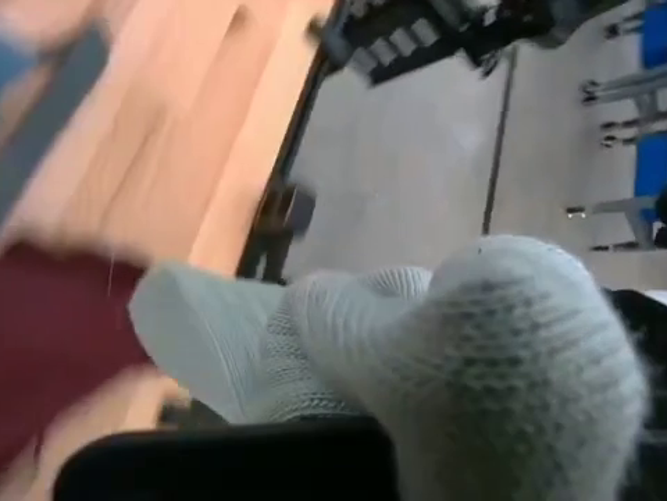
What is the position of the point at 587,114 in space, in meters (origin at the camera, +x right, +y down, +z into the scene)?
(2.376, -1.273, 3.982)

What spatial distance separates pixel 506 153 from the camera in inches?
111.99

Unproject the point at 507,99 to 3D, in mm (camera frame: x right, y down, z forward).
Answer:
(1172, -1013, 2916)

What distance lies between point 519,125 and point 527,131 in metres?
0.132

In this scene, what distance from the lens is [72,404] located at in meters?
0.278

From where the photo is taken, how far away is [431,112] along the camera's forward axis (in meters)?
2.306

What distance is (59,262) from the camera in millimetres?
281

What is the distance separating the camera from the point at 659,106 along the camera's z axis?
3723mm

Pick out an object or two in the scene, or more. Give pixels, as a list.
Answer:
- bunched fabric (489, 348)

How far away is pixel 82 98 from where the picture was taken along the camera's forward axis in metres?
0.343

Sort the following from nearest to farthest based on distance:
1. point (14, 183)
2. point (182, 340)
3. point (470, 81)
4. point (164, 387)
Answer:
1. point (182, 340)
2. point (14, 183)
3. point (164, 387)
4. point (470, 81)

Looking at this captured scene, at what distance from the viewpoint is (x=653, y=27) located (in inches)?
150.06

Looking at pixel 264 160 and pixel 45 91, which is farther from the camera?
pixel 264 160

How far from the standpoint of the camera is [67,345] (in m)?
0.275

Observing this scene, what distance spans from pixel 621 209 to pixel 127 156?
3.725 m

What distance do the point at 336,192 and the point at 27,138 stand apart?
1521 mm

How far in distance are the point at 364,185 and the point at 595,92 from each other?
325.5 cm

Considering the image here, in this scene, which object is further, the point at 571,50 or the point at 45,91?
the point at 571,50
